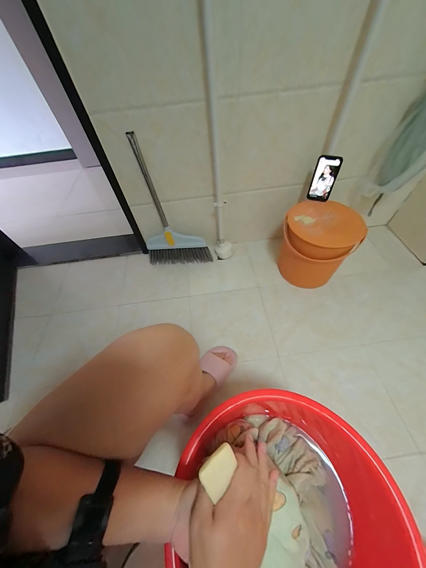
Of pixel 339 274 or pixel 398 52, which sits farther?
pixel 339 274

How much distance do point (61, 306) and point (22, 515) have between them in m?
0.85

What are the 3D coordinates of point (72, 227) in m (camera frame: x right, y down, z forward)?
(-0.885, -0.358, 1.328)

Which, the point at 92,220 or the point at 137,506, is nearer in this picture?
the point at 137,506

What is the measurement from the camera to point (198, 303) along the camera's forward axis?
0.88 m

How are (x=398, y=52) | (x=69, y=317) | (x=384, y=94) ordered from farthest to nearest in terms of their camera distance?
(x=69, y=317) > (x=384, y=94) > (x=398, y=52)

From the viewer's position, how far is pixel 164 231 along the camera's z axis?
900 mm

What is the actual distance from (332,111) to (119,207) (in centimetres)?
111.5

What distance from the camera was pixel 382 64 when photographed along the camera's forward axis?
582 mm

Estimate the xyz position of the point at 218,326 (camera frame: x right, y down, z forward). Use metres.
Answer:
(0.022, 0.164, 0.819)

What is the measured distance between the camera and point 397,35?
0.54 metres

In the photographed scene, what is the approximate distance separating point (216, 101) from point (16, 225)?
144.8 cm

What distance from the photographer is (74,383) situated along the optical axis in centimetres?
29.7

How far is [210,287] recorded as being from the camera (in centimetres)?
92.4

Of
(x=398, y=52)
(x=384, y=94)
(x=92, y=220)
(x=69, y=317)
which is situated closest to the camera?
(x=398, y=52)

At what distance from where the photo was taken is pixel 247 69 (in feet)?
1.82

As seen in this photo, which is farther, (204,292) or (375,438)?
(204,292)

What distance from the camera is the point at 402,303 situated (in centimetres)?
83.4

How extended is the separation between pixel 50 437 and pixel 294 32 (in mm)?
979

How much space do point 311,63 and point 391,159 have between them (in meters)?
0.42

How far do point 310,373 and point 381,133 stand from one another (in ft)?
2.83

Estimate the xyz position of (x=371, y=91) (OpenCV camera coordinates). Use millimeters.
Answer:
(473, -576, 629)

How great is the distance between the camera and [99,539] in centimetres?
23.9
